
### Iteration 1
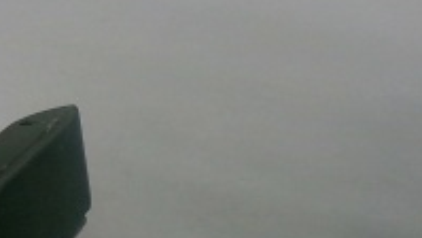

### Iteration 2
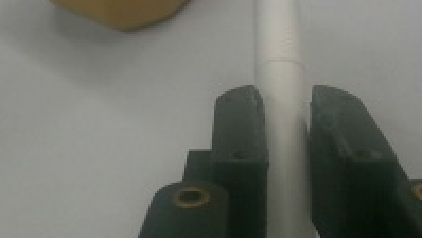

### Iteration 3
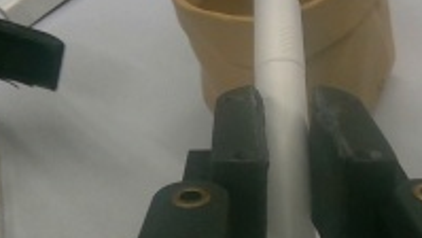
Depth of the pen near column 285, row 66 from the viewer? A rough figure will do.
0.10m.
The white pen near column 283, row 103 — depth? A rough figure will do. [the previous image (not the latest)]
0.09m.
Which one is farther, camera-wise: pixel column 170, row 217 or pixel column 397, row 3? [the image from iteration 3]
Pixel column 397, row 3.
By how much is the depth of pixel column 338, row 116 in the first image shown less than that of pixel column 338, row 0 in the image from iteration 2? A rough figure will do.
0.03m.
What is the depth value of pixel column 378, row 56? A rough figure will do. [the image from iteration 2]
0.15m.
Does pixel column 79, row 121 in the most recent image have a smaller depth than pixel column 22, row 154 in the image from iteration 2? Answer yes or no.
No.
